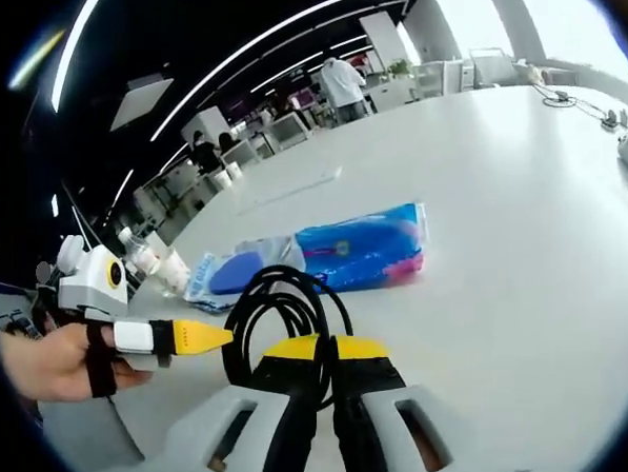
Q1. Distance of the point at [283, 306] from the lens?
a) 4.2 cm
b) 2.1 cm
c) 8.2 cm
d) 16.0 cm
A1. d

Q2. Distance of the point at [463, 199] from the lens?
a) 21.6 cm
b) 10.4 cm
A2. a

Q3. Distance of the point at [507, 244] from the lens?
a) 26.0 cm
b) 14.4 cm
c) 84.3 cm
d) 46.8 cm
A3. b

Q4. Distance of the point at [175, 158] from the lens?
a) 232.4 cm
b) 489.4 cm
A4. b

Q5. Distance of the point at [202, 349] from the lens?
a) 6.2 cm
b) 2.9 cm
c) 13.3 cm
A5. c

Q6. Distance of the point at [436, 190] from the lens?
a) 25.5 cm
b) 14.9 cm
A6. a

